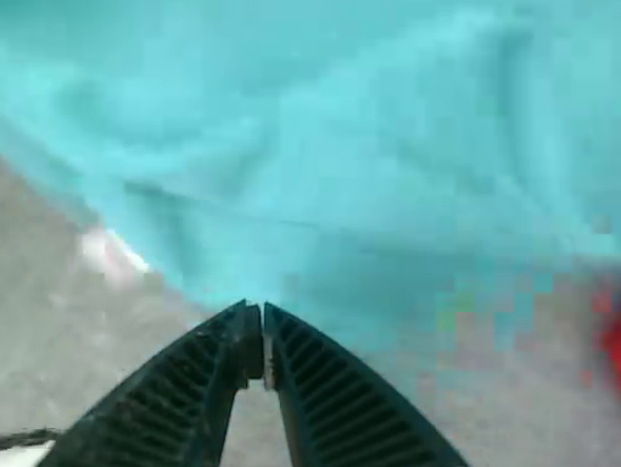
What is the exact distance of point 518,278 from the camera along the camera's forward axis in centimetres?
15.9

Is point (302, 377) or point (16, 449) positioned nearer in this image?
point (302, 377)

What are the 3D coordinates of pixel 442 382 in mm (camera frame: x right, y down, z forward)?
(43, 48, 181)

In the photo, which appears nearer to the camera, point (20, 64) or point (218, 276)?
point (20, 64)

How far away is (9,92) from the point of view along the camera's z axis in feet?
0.46

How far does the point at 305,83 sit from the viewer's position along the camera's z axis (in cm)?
13.5

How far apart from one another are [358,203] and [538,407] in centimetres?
9.7

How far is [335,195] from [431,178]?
0.03 metres

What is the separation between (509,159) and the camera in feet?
0.46

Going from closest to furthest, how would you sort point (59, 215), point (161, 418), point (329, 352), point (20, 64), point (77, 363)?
point (161, 418), point (329, 352), point (20, 64), point (59, 215), point (77, 363)

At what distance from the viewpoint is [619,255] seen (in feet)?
0.51

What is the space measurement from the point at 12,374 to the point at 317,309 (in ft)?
0.36

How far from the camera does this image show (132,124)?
0.465ft

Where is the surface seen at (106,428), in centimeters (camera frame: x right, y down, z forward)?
(-3.3, 3.2, 8.9)

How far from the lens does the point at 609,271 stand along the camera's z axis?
0.16 meters

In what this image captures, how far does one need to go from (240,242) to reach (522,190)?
0.253ft

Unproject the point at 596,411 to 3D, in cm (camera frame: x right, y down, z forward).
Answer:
(9.3, 5.8, 18.4)

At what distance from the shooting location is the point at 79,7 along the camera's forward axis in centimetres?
12.8

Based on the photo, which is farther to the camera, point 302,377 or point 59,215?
point 59,215

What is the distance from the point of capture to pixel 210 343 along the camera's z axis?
117mm

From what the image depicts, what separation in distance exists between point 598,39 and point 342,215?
71mm

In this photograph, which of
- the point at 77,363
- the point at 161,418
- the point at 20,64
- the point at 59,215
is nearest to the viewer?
the point at 161,418

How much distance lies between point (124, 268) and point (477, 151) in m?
0.10
